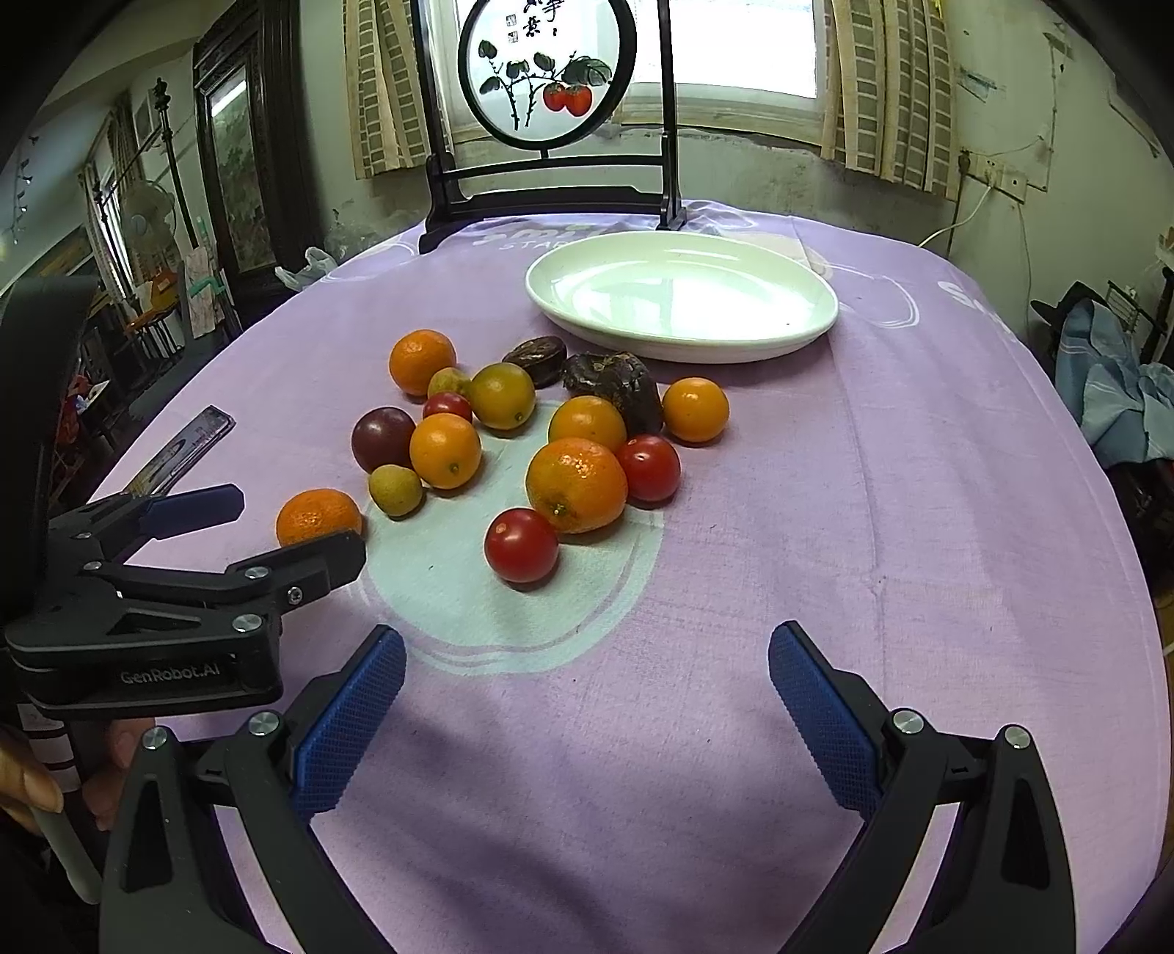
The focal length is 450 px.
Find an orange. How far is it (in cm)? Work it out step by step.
Pixel: (577, 485)
Opposite edges: (527, 496), (624, 472)
Apparent span = sqrt((624 - 527)**2 + (496 - 472)**2) = 100 px
True span ~ 4.1 cm
Distance = focal length * true span / apparent span = 450 * 4.1 / 100 = 18.4 cm
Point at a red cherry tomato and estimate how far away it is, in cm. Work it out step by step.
Pixel: (519, 541)
Opposite edges: (521, 508), (521, 583)
Apparent span = 583 - 508 = 75 px
True span ~ 2.9 cm
Distance = focal length * true span / apparent span = 450 * 2.9 / 75 = 17.4 cm
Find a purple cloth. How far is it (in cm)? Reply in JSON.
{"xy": [588, 770], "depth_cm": 13.4}
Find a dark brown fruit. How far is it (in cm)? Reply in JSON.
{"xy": [621, 379], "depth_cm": 21.5}
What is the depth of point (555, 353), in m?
0.271
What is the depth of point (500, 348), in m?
0.318
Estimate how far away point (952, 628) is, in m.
0.147
